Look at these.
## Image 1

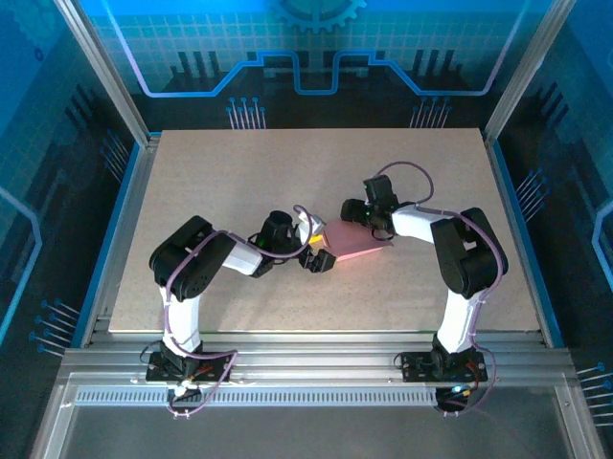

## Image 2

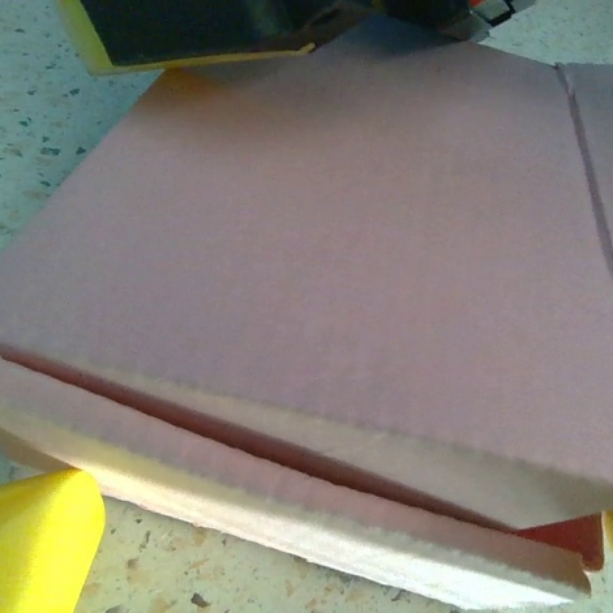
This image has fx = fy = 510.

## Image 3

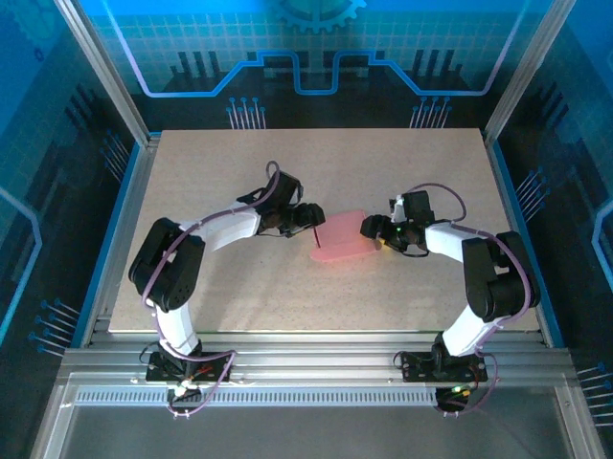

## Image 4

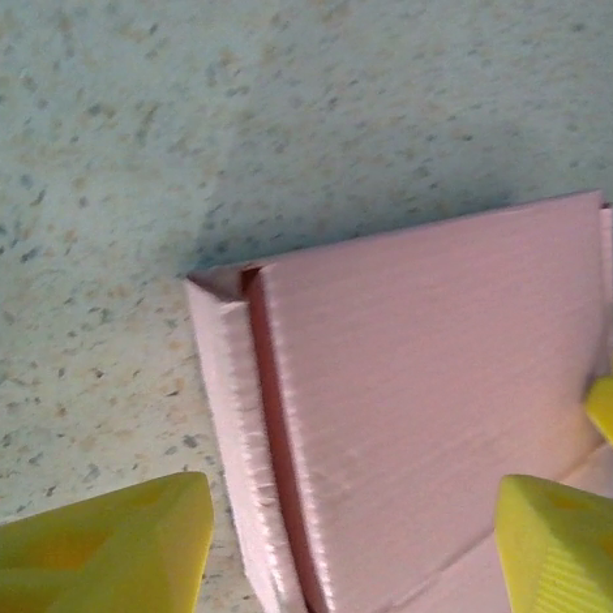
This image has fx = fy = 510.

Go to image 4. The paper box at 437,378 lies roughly 2.3 inches from the fingertips.
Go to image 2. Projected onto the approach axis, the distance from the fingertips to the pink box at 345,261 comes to 0.4 inches.
